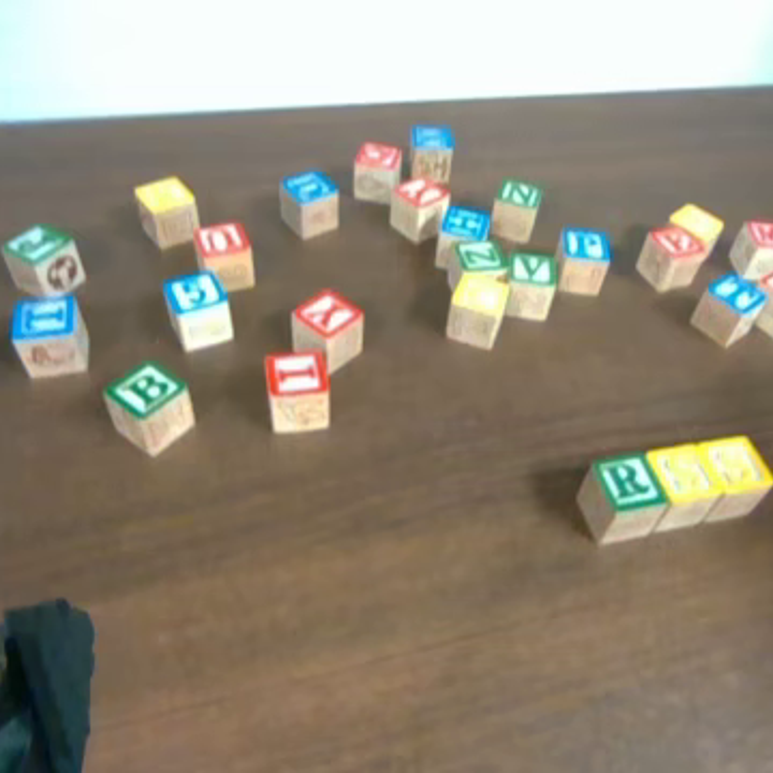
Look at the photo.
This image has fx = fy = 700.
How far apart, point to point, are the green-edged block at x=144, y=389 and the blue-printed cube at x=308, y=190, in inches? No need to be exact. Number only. 8
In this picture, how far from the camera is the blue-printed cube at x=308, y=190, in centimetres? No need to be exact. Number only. 48
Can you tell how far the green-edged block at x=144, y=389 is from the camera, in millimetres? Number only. 349
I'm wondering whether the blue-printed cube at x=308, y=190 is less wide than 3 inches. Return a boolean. True
